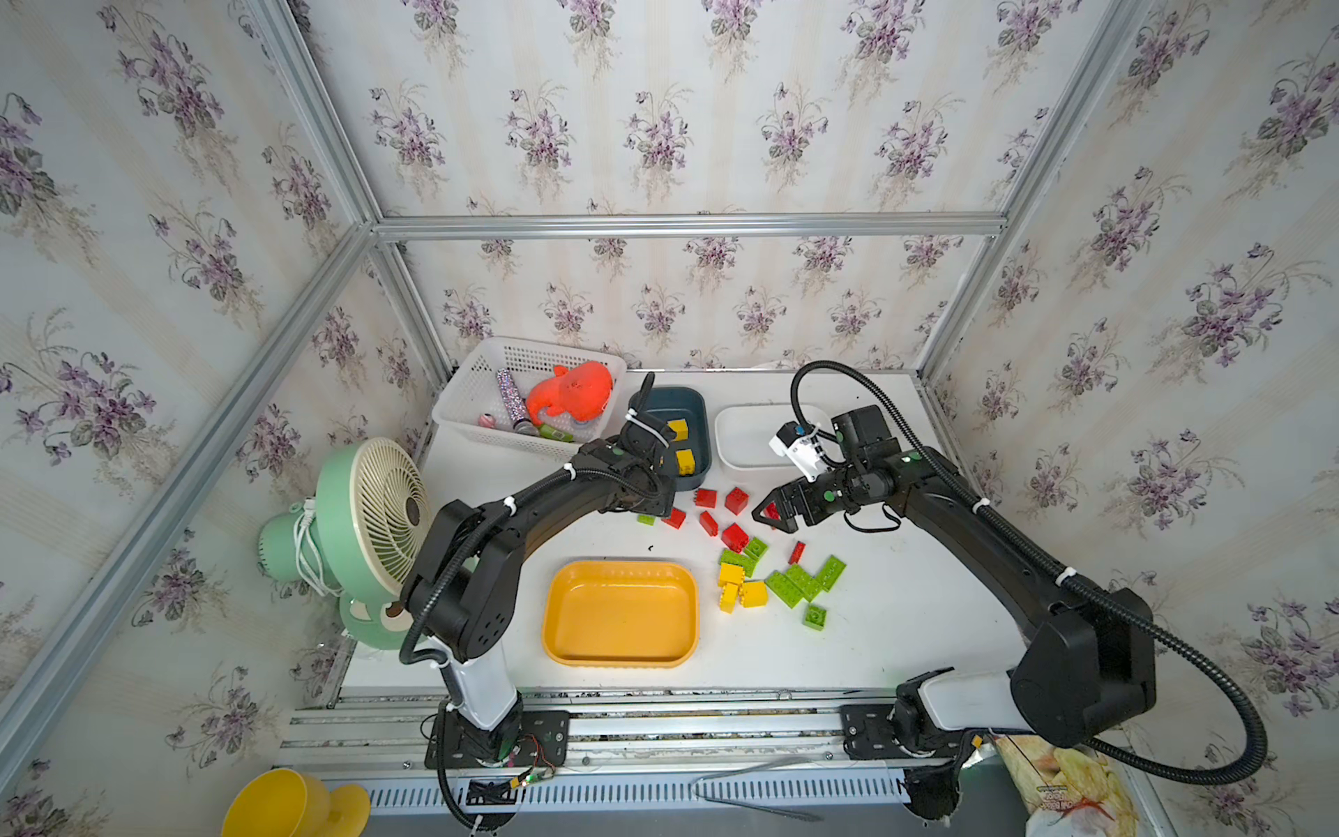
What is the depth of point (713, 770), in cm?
72.3
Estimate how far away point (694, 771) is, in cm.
72.7
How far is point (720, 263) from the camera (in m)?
1.11
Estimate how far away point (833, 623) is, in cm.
86.1
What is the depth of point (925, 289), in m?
1.13
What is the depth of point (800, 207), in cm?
101.1
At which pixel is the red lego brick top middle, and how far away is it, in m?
(736, 499), 0.976 m
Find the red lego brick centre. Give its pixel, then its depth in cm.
(734, 537), 93.7 cm
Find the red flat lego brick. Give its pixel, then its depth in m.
(706, 520), 0.958 m
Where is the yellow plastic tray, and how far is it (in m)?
(633, 612), 0.873 m
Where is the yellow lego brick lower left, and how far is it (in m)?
(729, 584), 0.855 m
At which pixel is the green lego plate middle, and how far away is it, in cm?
(799, 576), 89.4 cm
